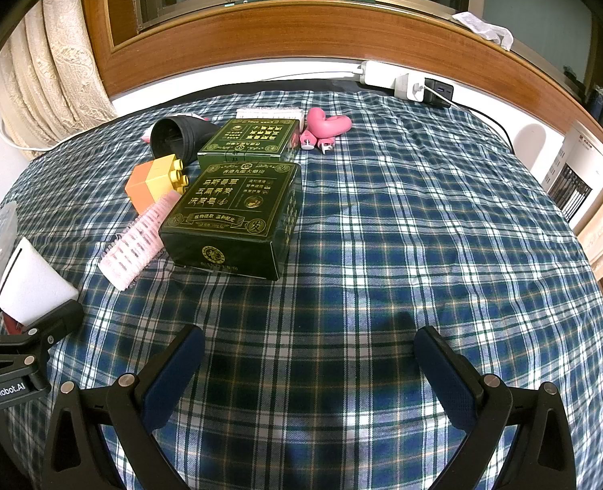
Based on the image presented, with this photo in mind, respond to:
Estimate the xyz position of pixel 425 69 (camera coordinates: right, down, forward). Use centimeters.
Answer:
(21.6, -31.5, 31.7)

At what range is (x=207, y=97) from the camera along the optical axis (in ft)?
1.138

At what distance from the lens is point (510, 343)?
0.319 ft

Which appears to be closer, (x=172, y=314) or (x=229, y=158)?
(x=172, y=314)

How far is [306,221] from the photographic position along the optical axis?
15.9 cm

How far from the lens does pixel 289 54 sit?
1.065ft

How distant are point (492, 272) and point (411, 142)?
0.166 m

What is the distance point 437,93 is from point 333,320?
35.7cm

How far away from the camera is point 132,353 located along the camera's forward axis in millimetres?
103

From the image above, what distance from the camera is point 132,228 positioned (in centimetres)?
12.5

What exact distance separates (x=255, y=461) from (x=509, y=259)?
20.1 cm

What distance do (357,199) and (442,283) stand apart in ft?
0.271

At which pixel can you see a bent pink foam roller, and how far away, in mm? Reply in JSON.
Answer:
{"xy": [328, 125], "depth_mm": 196}

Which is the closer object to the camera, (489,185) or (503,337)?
(503,337)

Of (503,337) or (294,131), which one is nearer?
(503,337)

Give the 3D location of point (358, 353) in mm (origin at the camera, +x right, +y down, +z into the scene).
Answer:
(27, 51, 106)

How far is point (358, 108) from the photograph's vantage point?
291 mm

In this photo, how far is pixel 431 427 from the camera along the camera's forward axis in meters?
0.079
